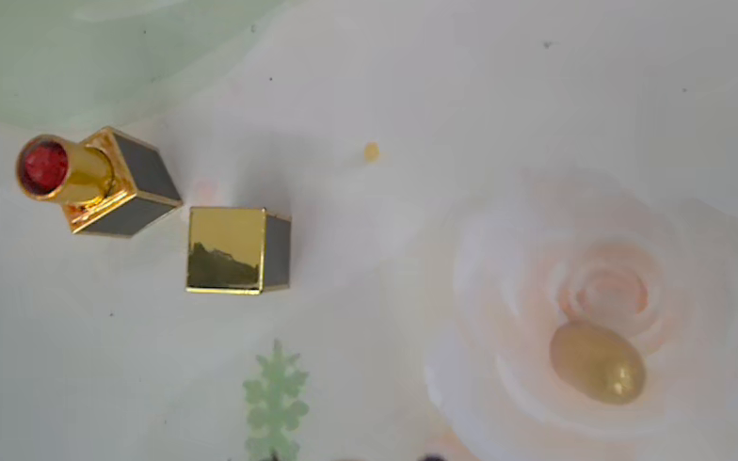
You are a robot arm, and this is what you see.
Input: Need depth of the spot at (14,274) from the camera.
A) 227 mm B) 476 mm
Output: A) 227 mm
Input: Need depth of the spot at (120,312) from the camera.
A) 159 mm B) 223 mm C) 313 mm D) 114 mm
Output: B) 223 mm
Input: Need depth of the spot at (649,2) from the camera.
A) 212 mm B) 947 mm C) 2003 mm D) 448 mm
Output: A) 212 mm
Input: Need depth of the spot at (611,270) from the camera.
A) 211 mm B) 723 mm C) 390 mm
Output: A) 211 mm
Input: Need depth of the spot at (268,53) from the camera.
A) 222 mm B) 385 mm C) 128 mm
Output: A) 222 mm
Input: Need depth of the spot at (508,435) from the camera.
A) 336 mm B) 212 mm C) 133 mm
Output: B) 212 mm
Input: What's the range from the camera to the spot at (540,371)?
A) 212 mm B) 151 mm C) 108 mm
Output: A) 212 mm
